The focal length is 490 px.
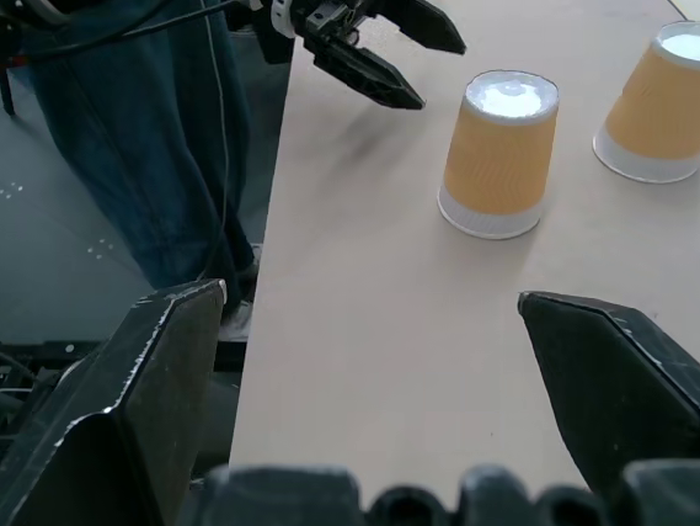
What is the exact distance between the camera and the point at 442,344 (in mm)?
277

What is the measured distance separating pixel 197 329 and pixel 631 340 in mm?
68

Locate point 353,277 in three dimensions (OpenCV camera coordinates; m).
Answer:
(0.002, 0.010, 0.311)

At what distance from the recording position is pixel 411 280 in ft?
1.010

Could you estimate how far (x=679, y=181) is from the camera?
0.350 meters

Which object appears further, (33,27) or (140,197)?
(140,197)

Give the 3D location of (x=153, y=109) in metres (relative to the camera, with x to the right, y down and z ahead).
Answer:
(-0.293, -0.229, 0.722)

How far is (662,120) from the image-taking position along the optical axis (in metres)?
0.324

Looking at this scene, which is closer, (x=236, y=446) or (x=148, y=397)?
(x=148, y=397)

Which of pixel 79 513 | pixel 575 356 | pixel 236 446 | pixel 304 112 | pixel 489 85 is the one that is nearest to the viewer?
pixel 79 513

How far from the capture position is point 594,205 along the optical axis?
0.340 meters

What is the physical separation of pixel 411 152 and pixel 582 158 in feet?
0.424

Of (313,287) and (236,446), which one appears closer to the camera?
(236,446)

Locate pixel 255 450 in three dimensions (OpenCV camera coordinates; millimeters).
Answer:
(-48, 95, 243)

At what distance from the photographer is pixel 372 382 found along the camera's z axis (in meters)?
0.265

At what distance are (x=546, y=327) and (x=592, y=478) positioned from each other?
2.7 centimetres

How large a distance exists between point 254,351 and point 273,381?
0.89 inches

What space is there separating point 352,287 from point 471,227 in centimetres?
9.2

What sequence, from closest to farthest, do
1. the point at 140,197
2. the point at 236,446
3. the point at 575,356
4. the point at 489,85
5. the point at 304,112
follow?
1. the point at 575,356
2. the point at 236,446
3. the point at 489,85
4. the point at 304,112
5. the point at 140,197

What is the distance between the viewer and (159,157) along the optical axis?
0.780 meters

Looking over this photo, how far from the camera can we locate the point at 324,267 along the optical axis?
1.041ft

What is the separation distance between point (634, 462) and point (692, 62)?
325mm

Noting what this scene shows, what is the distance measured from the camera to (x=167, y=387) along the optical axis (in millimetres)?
68
